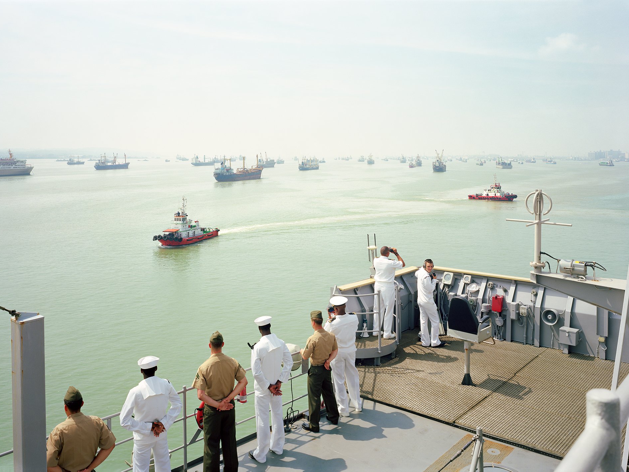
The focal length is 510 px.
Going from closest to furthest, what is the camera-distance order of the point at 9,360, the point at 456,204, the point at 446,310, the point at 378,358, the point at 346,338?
the point at 346,338 < the point at 378,358 < the point at 446,310 < the point at 9,360 < the point at 456,204

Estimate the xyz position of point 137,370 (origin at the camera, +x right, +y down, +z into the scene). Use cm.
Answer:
(-737, 559, 2134)

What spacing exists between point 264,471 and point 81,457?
2204mm

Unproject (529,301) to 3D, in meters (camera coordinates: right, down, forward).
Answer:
(3.95, 1.21, 9.41)

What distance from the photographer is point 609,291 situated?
6304 mm

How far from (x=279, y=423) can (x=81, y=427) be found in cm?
243

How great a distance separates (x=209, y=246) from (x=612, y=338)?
46.1m

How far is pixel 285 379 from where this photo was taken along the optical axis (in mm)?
6226

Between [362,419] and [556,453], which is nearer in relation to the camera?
[556,453]

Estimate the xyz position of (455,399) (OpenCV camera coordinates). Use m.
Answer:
(2.04, 2.36, 7.39)

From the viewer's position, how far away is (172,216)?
74.1 m

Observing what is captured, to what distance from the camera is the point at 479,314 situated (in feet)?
32.3

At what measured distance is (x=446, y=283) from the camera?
10346 millimetres

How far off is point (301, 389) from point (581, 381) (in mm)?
11041

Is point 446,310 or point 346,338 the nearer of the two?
point 346,338

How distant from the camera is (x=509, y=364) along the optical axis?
28.2 ft

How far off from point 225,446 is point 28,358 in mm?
3080

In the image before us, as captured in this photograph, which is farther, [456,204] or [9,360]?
[456,204]

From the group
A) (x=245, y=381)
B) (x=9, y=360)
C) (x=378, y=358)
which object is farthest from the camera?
(x=9, y=360)

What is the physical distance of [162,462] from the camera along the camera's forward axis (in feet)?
17.8

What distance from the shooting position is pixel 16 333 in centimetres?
305

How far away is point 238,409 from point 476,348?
9149 millimetres

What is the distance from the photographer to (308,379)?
672 cm
